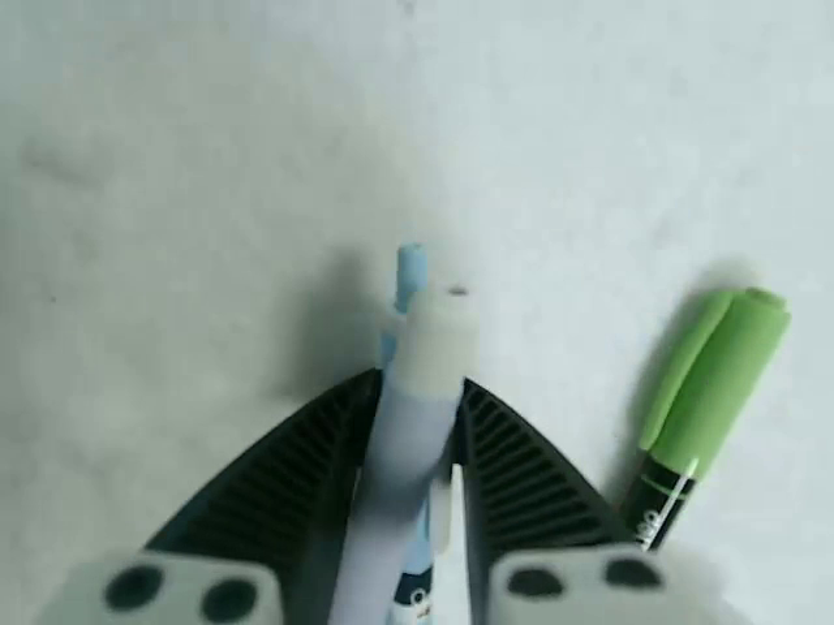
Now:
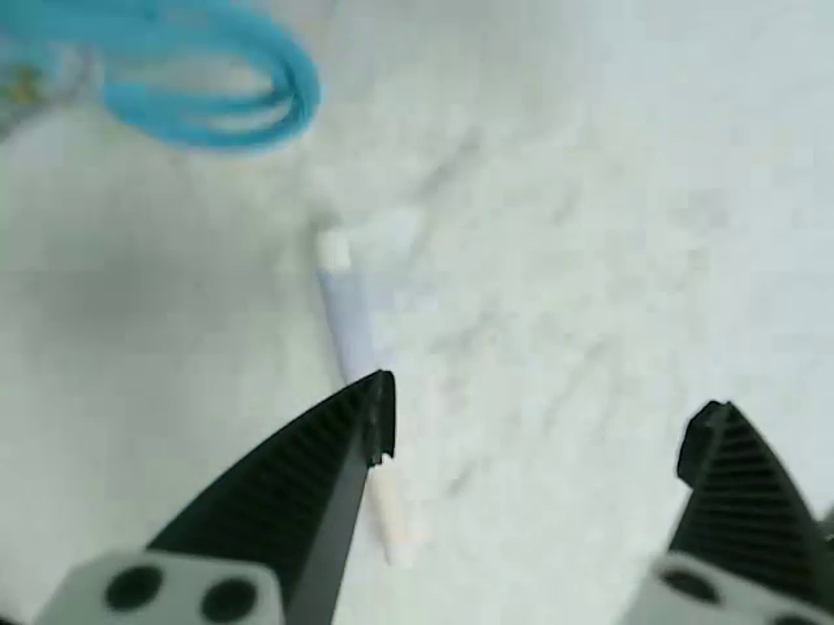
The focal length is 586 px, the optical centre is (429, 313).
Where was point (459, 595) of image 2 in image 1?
out of view
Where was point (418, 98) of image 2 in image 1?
out of view
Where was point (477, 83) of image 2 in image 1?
out of view
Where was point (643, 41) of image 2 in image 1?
out of view
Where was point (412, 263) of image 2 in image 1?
out of view
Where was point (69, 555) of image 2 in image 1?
out of view
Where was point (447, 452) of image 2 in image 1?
out of view
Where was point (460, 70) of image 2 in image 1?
out of view
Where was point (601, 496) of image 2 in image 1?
out of view
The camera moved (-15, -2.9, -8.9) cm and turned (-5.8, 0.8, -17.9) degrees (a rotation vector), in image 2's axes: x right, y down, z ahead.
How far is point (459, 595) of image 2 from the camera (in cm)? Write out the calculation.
Match in image 1: out of view, so can't triangulate
Depth ≈ 24.5 cm
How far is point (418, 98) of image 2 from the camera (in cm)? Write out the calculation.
Match in image 1: out of view, so can't triangulate
Depth ≈ 17.6 cm
